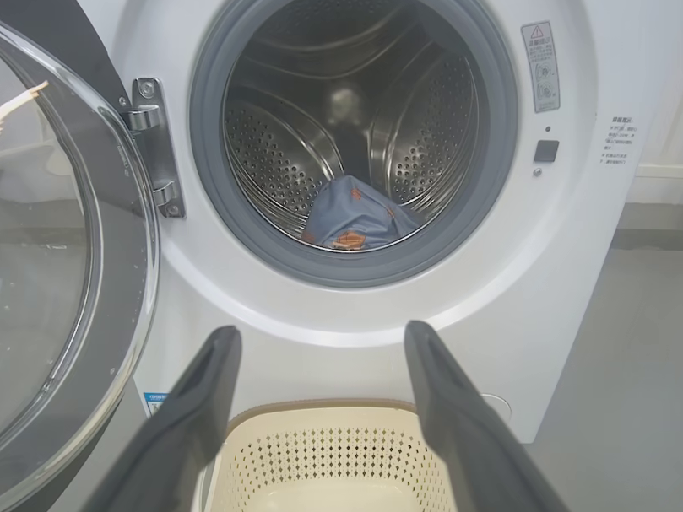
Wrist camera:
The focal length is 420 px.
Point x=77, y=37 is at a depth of 0.29 m.
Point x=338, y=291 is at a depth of 0.51 m.
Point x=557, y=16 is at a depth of 0.38 m.
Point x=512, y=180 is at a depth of 0.45 m.
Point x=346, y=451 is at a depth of 0.57 m.
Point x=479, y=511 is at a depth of 0.06 m.
